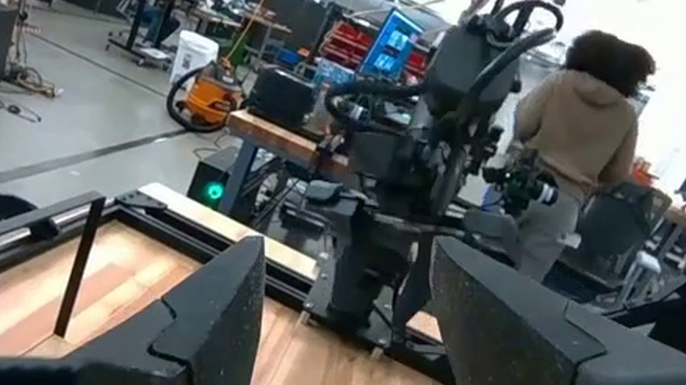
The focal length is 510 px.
From where the picture was taken, pixel (160, 291) is about sixty-one centimetres away.
Seen from the camera, pixel (281, 255) lies at a depth of eighty-two centimetres.
distance from pixel (47, 246) to pixel (281, 255) is roughly thirty-five centimetres
